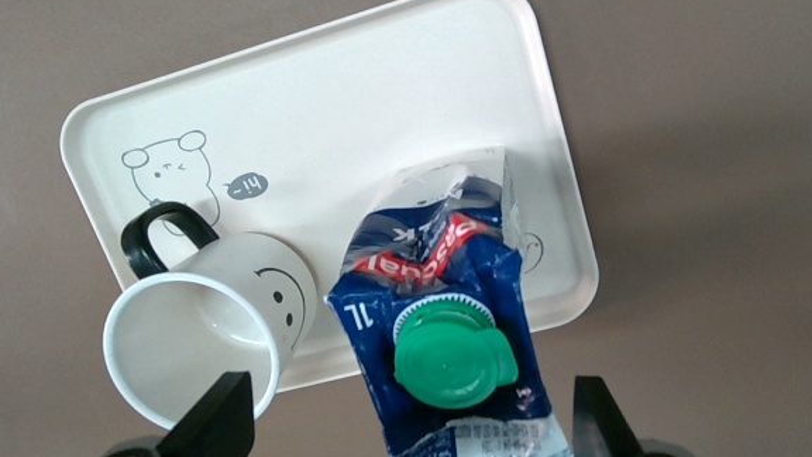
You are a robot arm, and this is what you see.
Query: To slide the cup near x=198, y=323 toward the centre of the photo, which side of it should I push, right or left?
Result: Left
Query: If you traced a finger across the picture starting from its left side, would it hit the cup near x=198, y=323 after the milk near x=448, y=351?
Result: No
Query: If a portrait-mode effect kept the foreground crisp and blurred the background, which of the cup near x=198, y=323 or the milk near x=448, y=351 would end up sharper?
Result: The milk
